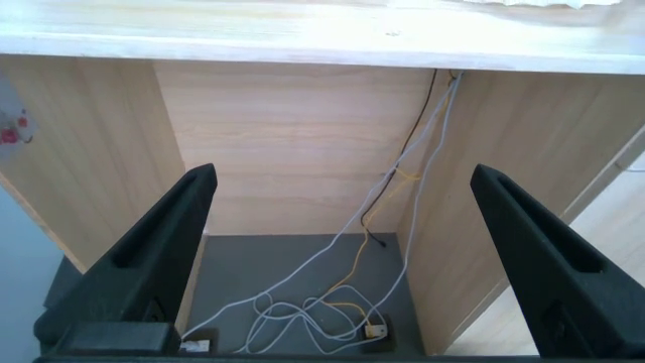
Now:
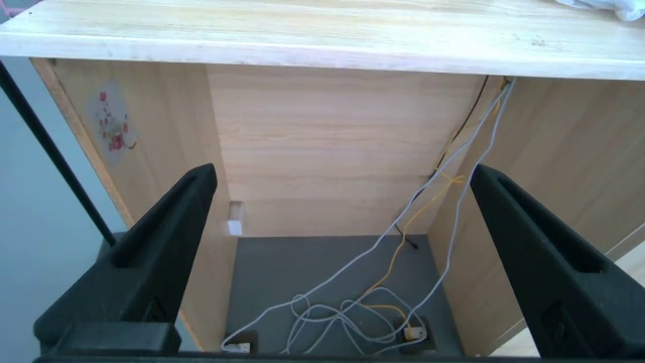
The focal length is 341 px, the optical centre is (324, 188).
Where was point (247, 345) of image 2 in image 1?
[206, 342]
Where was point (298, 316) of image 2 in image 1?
[260, 313]
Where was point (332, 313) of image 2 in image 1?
[293, 310]
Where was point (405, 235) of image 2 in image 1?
[370, 233]
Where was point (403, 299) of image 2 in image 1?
[366, 297]
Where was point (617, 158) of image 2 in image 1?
[540, 153]
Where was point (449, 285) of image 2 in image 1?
[412, 283]
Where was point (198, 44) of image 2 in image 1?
[30, 35]
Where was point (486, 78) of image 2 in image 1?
[434, 74]
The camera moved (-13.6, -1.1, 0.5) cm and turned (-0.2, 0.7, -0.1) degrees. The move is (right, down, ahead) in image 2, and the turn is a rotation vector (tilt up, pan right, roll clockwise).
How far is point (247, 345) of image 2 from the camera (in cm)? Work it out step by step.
In image 1: (206, 342)
Lens distortion: small
With the camera's turn undone = (206, 342) rotated by (0.2, -0.7, 0.1) degrees = (201, 341)
Parallax in x = 201 - 247 = -46 px
Pixels from centre = 201 - 324 = -123 px
Depth = (focal length * move right - pixels from centre * move ahead) / parallax = (341 * (-13.6) - (-123) * 0.5) / (-46) = (-4637.6 - (-61.5)) / (-46) = -4576.1 / (-46) = 99.5 cm
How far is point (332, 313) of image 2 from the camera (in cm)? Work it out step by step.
In image 1: (293, 310)
Lens distortion: small
With the camera's turn undone = (293, 310) rotated by (0.2, -0.7, 0.1) degrees = (289, 309)
Parallax in x = 289 - 332 = -43 px
Pixels from centre = 289 - 324 = -35 px
Depth = (focal length * move right - pixels from centre * move ahead) / parallax = (341 * (-13.6) - (-35) * 0.5) / (-43) = (-4637.6 - (-17.5)) / (-43) = -4620.1 / (-43) = 107.4 cm
